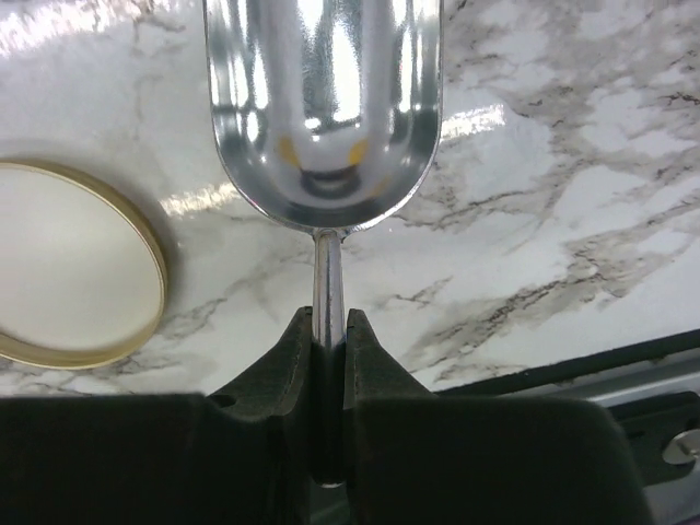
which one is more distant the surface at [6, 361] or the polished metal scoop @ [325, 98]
surface at [6, 361]
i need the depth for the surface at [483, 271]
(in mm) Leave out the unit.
186
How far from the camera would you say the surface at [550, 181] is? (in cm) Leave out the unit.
16.8
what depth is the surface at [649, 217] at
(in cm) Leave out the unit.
18.1
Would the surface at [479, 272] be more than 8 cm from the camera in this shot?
Yes.
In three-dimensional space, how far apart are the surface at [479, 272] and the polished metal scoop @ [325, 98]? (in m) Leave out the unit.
0.105
